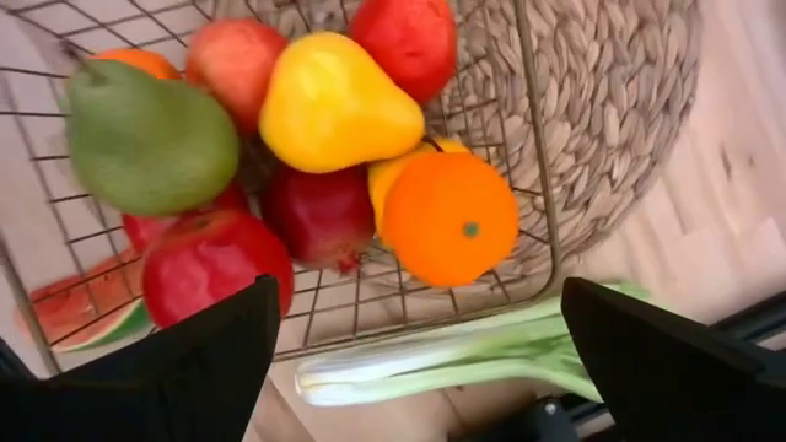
Prompt: Which way would a fan aimed from the green pear at [149, 136] at the orange at [448, 214] push the air, left or right as seen by the camera?
Response: right

Prompt: If the green pear at [149, 136] and the yellow pear at [333, 103] were swept rightward together in the camera's view, which of the green pear at [149, 136] or the yellow pear at [333, 103] would be at the back, liable to be bumped from behind?
Response: the green pear

Prompt: Reading the camera's view from left to right, is the gripper reached before the yellow pear at [333, 103]?
Response: no

